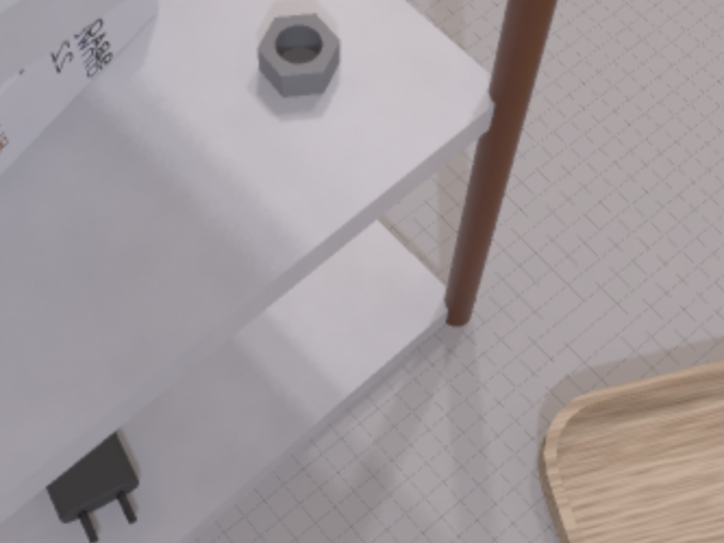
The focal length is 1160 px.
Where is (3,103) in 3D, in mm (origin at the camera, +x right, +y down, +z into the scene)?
(-117, -55, 375)

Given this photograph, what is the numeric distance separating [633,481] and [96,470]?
25.4 cm

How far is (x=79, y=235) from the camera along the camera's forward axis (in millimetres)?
389

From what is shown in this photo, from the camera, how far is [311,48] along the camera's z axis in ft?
1.386

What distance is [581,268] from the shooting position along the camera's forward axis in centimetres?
61.4

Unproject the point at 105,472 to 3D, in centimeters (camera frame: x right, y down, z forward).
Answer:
(-11.7, 9.2, 52.9)

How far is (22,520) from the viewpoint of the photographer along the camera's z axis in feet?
1.752

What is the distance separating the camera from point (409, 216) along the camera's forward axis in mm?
625

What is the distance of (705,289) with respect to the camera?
61.0cm

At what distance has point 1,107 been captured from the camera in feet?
1.232

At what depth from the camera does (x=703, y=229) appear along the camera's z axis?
0.626 meters

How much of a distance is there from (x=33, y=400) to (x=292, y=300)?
0.760 feet
